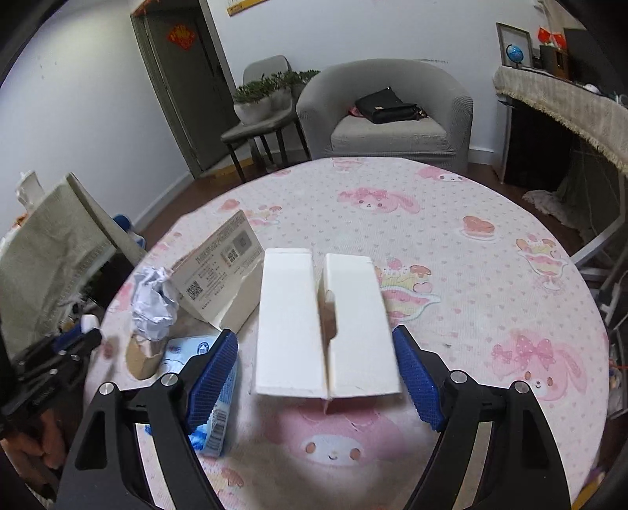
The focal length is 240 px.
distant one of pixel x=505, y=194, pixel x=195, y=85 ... Pixel x=195, y=85
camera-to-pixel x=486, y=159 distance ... 117 centimetres
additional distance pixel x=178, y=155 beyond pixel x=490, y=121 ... 91 centimetres
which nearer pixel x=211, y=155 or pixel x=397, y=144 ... Pixel x=397, y=144
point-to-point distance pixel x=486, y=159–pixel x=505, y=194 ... 38 centimetres
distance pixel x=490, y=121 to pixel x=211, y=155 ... 250 centimetres
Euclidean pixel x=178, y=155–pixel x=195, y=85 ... 79 centimetres
